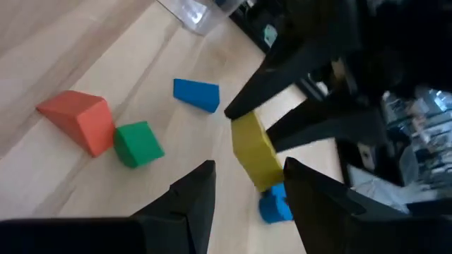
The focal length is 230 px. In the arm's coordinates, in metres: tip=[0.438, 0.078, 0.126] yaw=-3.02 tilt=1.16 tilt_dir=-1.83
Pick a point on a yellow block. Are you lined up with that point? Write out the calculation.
Yellow block: at (255, 152)
Spot straight below the gripper: (250, 167)
Error right in the picture ≈ -0.004 m
Error up in the picture ≈ 0.002 m
Picture right, in the arm's axes = (cos(yaw), sin(yaw)) = (cos(-3.02), sin(-3.02)) = (-0.993, -0.121)
Picture up, in the arm's axes = (-sin(yaw), cos(yaw)) = (0.121, -0.993)
Move = error right × picture right + error up × picture up = -0.004 × (-0.993, -0.121) + 0.002 × (0.121, -0.993) = (0.004, -0.002) m
Target = tip + move = (0.438, 0.078) + (0.004, -0.002) = (0.442, 0.076) m
Length of the move = √(0.004² + (-0.002)²) = 0.004 m
Lined up (within 0.02 m)? 0.004 < 0.02, so yes
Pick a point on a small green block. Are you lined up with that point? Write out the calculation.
Small green block: at (137, 147)
Spot straight below the gripper: (250, 167)
Error right in the picture ≈ -0.021 m
Error up in the picture ≈ 0.056 m
Picture right, in the arm's axes = (cos(yaw), sin(yaw)) = (cos(-3.02), sin(-3.02)) = (-0.993, -0.121)
Picture up, in the arm's axes = (-sin(yaw), cos(yaw)) = (0.121, -0.993)
Move = error right × picture right + error up × picture up = -0.021 × (-0.993, -0.121) + 0.056 × (0.121, -0.993) = (0.028, -0.053) m
Target = tip + move = (0.438, 0.078) + (0.028, -0.053) = (0.466, 0.025) m
Length of the move = √(0.028² + (-0.053)²) = 0.060 m
Lined up (within 0.02 m)? 0.060 ≥ 0.02, so no
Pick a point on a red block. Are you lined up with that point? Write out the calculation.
Red block: at (75, 110)
Spot straight below the gripper: (250, 167)
Error right in the picture ≈ -0.076 m
Error up in the picture ≈ 0.066 m
Picture right, in the arm's axes = (cos(yaw), sin(yaw)) = (cos(-3.02), sin(-3.02)) = (-0.993, -0.121)
Picture up, in the arm's axes = (-sin(yaw), cos(yaw)) = (0.121, -0.993)
Move = error right × picture right + error up × picture up = -0.076 × (-0.993, -0.121) + 0.066 × (0.121, -0.993) = (0.083, -0.056) m
Target = tip + move = (0.438, 0.078) + (0.083, -0.056) = (0.521, 0.022) m
Length of the move = √(0.083² + (-0.056)²) = 0.100 m
Lined up (within 0.02 m)? 0.100 ≥ 0.02, so no
